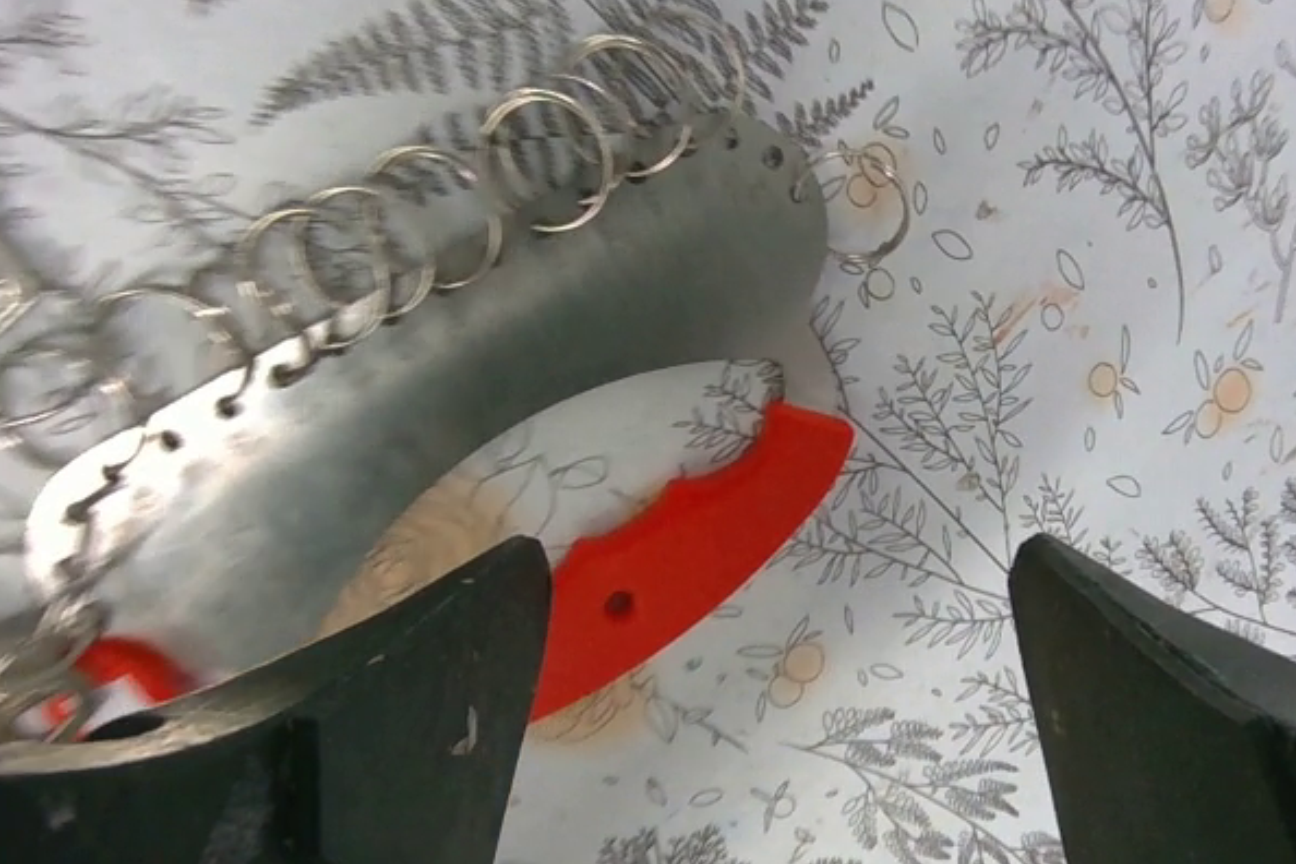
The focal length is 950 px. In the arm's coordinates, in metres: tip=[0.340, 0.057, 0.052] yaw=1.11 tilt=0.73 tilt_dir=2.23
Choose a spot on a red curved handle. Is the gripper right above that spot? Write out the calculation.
Red curved handle: pixel (649, 574)
Where the gripper would land: (698, 480)
Error right in the image: about -0.011 m
Error up in the image: about -0.018 m
Image right, in the arm's axes = (cos(yaw), sin(yaw)) = (cos(1.11), sin(1.11)) = (0.445, 0.896)
Image up, in the arm's axes = (-sin(yaw), cos(yaw)) = (-0.896, 0.445)
Move = error right * image right + error up * image up = -0.011 * (0.445, 0.896) + (-0.018) * (-0.896, 0.445) = (0.011, -0.018) m
Target = tip + move = (0.340, 0.057) + (0.011, -0.018) = (0.351, 0.039) m
Length of the move = sqrt(0.011^2 + (-0.018)^2) = 0.021 m
Lined up (within 0.02 m)? 0.021 >= 0.02, so no
